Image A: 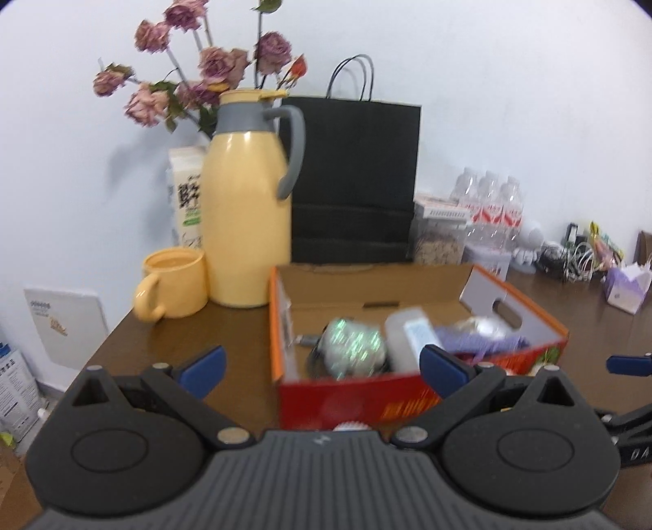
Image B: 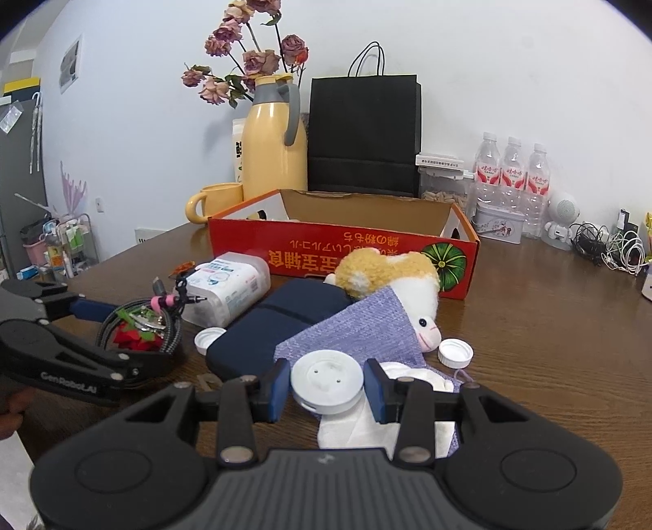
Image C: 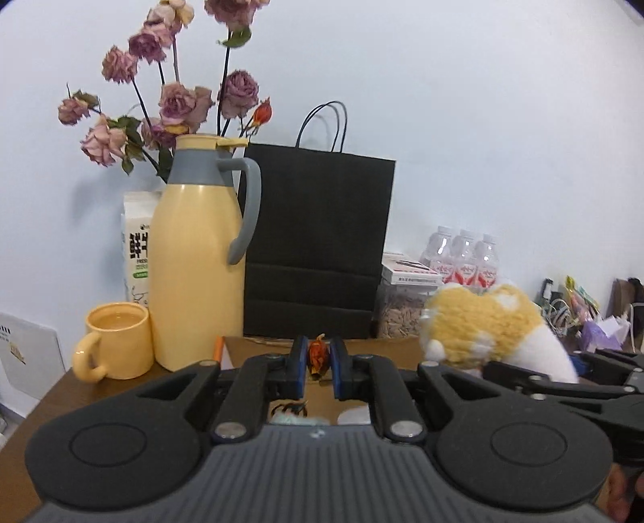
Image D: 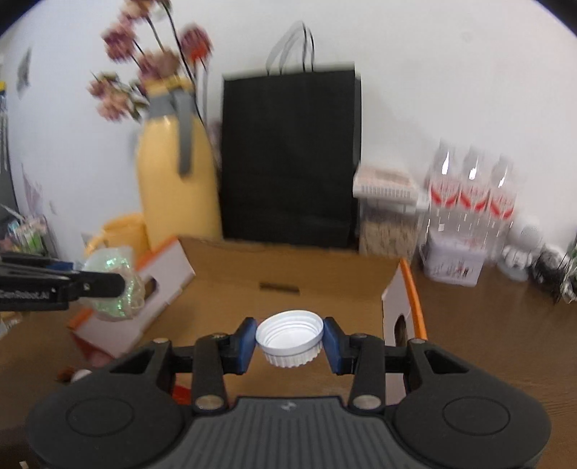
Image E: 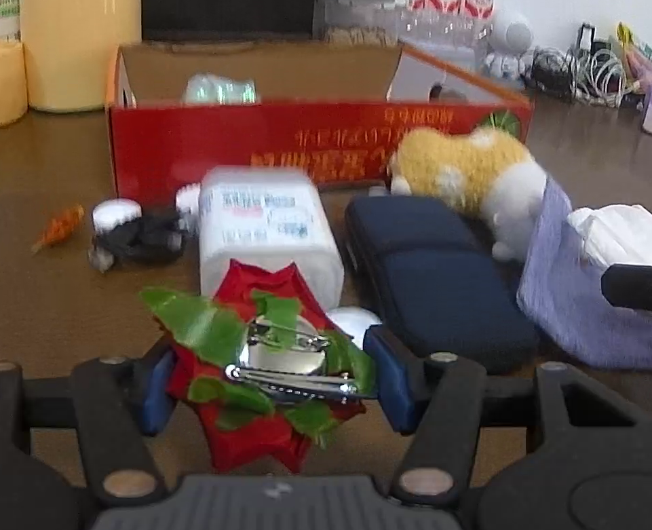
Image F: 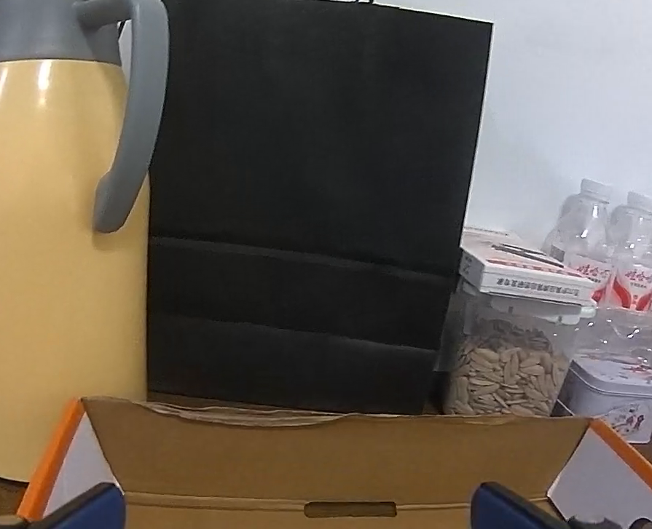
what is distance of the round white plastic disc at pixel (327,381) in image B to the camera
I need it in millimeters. Its depth is about 145 mm.
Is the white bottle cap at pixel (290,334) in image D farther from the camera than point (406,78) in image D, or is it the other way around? It would be point (406,78) in image D.
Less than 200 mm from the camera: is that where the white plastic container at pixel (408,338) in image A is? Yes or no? No
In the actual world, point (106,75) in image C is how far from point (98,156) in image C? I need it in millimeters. 159 mm
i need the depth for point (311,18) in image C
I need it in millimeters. Looks like 483 mm.
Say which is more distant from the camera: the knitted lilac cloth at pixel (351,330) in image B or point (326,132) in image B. Point (326,132) in image B is the more distant one.
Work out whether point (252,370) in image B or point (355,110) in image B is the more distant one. Point (355,110) in image B is more distant.
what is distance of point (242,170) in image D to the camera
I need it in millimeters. Somewhere near 481 mm.
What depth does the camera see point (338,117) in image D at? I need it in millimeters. Approximately 367 mm.
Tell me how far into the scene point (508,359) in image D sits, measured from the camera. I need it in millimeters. Close to 241 mm.
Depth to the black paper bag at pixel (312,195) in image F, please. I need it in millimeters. Maybe 412 mm.
